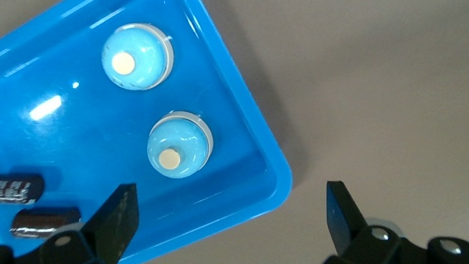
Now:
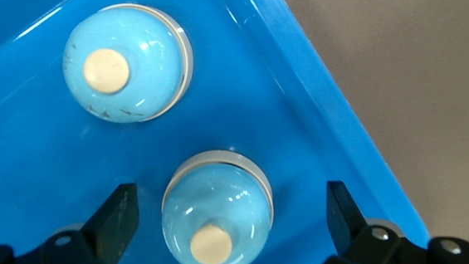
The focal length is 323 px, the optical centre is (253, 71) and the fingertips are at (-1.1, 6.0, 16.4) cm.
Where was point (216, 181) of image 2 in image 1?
[178, 128]
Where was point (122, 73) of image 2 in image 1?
[131, 65]
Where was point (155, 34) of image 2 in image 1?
[150, 43]
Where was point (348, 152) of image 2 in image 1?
[247, 119]
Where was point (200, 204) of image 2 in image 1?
[168, 138]
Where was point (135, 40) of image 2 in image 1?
[139, 47]
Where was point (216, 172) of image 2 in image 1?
[179, 123]
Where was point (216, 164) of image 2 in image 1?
[180, 119]
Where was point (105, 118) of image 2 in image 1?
[121, 87]
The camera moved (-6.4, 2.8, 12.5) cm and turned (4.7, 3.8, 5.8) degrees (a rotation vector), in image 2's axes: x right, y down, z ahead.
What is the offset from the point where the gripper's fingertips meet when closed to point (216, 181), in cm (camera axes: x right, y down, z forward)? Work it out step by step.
Same point in image 1: (178, 128)
Lens distortion: small
Corrected for the turn = (178, 128) rotated by (-4.7, -3.8, -5.8) degrees = (161, 166)
Disparity in x = 161 − 216 = -55 px
Pixels from centre = 161 − 253 = -92 px
Depth = (focal length × move right − pixels from centre × move ahead) / disparity = (323 × (-6.4) − (-92) × 12.5) / (-55) = (-2067.2 − (-1150)) / (-55) = -917.2 / (-55) = 16.7 cm
Right of the camera = (x − centre x) × depth / focal length = (216 − 253) × 16.7 / 323 = -1.9 cm
Down from the camera = (y − centre y) × depth / focal length = (181 − 71) × 16.7 / 323 = 5.7 cm
Offset = (right, down, depth) − fingertips = (-1.9, 5.7, 16.7) − (-1.1, 6.0, 16.4) = (-0.8, -0.3, 0.3) cm
Between the fingers? yes
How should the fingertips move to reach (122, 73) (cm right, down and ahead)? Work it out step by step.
Same point in image 1: (131, 65)
Lens distortion: small
Corrected for the turn = (131, 65) rotated by (-4.7, -3.8, -5.8) degrees = (107, 106)
Disparity in y = 106 − 73 = 33 px
Pixels from centre = 106 − 71 = 35 px
Depth = (focal length × move down − pixels from centre × move ahead) / disparity = (323 × 2.8 − 35 × 12.5) / 33 = (904.4 − 437.5) / 33 = 466.9 / 33 = 14.1 cm
Right of the camera = (x − centre x) × depth / focal length = (122 − 253) × 14.1 / 323 = -5.7 cm
Down from the camera = (y − centre y) × depth / focal length = (73 − 71) × 14.1 / 323 = 0.1 cm
Offset = (right, down, depth) − fingertips = (-5.7, 0.1, 14.1) − (-1.1, 6.0, 16.4) = (-4.6, -5.9, -2.3) cm
Between the fingers? no
